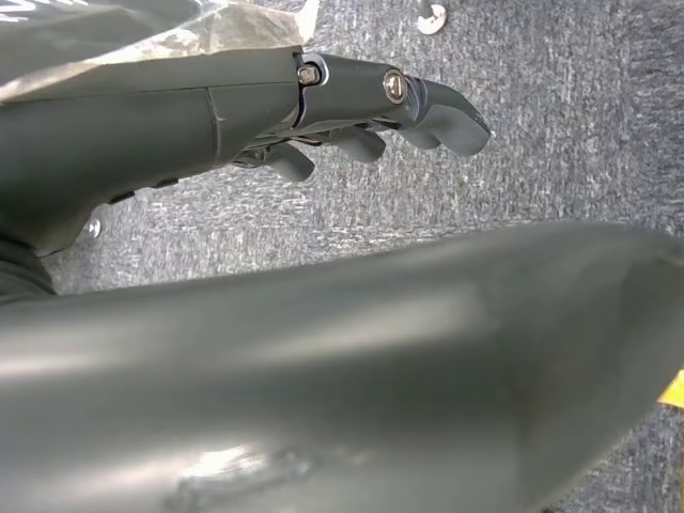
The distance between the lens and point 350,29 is 85 centimeters.
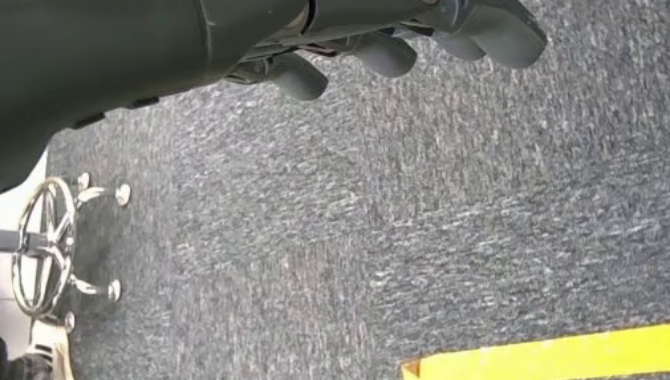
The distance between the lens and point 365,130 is 87 centimeters.
